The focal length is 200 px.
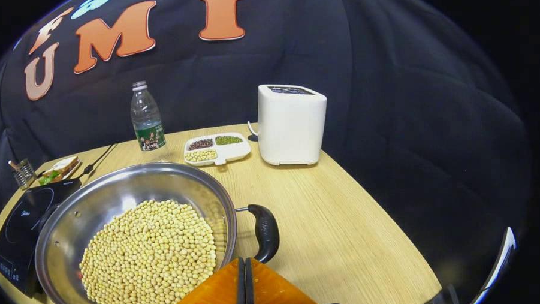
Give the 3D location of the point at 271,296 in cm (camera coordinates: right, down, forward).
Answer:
(0.4, 8.5, 7.4)

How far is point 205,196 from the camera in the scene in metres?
0.24

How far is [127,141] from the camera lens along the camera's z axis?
60.5cm

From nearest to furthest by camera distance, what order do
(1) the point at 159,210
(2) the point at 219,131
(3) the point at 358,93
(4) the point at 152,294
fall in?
(4) the point at 152,294 → (1) the point at 159,210 → (2) the point at 219,131 → (3) the point at 358,93

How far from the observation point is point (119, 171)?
0.24m

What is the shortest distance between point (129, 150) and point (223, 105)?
0.37m

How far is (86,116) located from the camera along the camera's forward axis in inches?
18.66

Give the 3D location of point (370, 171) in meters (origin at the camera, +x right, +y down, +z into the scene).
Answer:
(0.419, 0.074, 0.720)

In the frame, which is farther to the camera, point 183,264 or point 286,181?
point 286,181

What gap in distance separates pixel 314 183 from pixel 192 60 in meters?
0.60

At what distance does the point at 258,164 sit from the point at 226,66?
1.491 feet

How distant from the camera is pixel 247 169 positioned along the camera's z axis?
379 mm

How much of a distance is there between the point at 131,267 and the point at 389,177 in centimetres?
80.8

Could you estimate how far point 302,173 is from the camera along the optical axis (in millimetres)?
372

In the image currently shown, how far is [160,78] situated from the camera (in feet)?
1.83

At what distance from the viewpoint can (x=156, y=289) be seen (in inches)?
4.84

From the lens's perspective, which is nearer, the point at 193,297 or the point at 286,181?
the point at 193,297
